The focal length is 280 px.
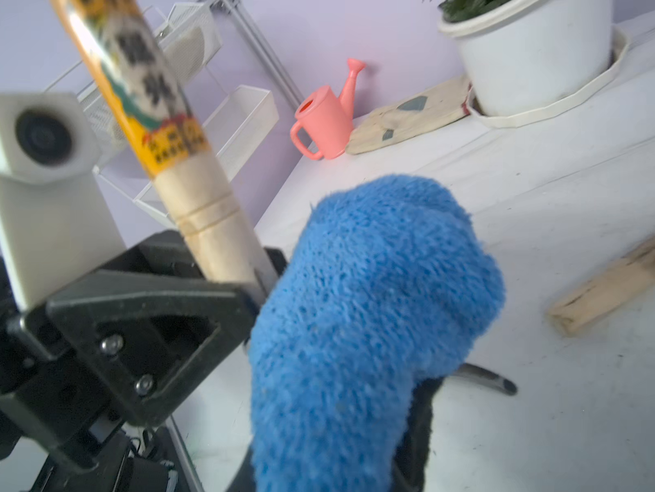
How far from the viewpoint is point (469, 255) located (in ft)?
0.20

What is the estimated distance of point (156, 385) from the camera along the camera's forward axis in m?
0.12

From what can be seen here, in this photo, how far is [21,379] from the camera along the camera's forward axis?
0.10 metres

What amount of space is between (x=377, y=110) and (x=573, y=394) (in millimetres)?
557

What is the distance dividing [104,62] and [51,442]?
0.13m

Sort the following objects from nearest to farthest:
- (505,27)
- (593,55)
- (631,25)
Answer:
(505,27), (593,55), (631,25)

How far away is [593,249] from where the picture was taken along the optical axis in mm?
243

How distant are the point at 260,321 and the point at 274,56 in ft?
2.68

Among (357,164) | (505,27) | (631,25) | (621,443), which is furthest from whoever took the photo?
(357,164)

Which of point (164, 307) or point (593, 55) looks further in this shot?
point (593, 55)

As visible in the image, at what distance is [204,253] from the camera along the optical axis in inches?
3.73

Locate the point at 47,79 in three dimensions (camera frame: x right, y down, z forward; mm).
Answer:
(-489, -270, 448)

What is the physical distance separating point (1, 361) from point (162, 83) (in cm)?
10.9

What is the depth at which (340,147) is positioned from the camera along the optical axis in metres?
0.62

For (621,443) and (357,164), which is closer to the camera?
(621,443)

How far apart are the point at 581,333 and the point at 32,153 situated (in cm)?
33.8

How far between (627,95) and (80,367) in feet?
1.66

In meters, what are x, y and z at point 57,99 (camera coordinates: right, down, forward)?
(-0.112, -0.057, 0.107)

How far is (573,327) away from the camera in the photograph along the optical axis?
204mm

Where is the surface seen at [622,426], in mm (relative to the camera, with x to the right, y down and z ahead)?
(181, 103, 181)

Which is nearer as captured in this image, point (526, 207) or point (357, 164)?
point (526, 207)

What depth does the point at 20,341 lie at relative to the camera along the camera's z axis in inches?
3.77

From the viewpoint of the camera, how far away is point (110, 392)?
0.12m
